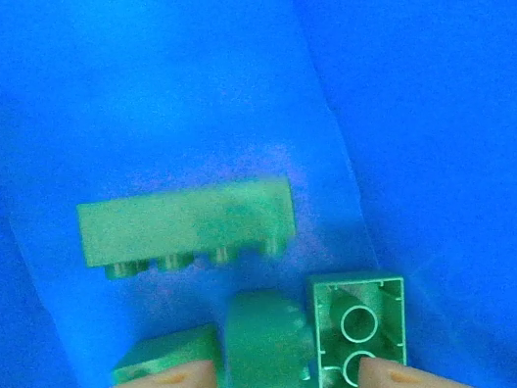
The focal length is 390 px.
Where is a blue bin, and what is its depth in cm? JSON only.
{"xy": [422, 122], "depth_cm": 9.2}
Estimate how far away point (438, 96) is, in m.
0.083
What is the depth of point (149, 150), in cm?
14.4
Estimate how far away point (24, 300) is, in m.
0.133
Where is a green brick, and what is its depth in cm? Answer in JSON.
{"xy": [164, 227], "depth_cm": 10.7}
